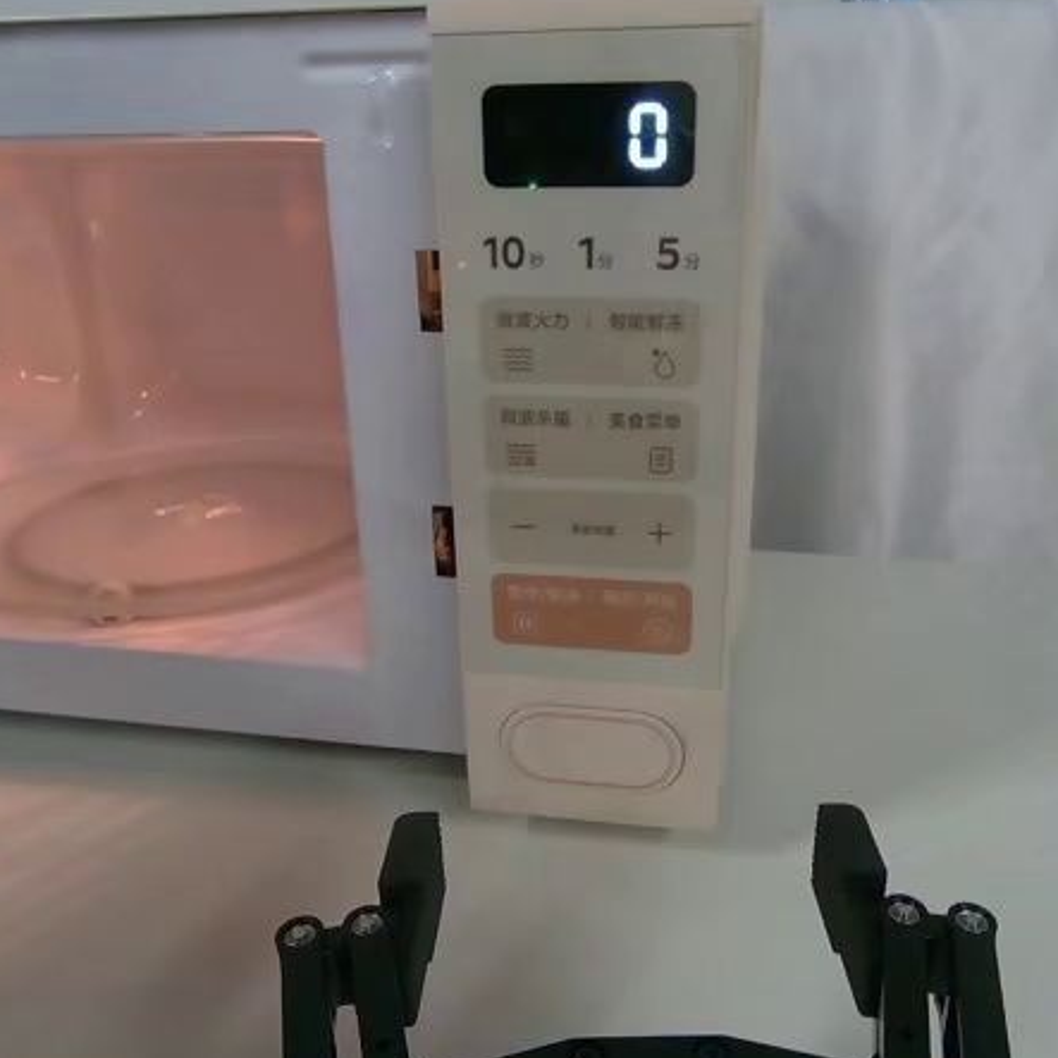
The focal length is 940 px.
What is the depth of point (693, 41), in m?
0.22
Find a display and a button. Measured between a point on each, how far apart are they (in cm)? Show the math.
Display: at (586, 137), depth ≈ 23.0 cm
Button: at (591, 751), depth ≈ 29.2 cm
Gap in the image plane ≈ 16.5 cm
Depth gap = 29.2 - 23.0 = 6.2 cm
Total distance = √(gap in the image plane² + depth gap²) = √(16.5² + 6.2²) = 17.6 cm
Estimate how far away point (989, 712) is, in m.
0.39
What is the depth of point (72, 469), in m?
0.53
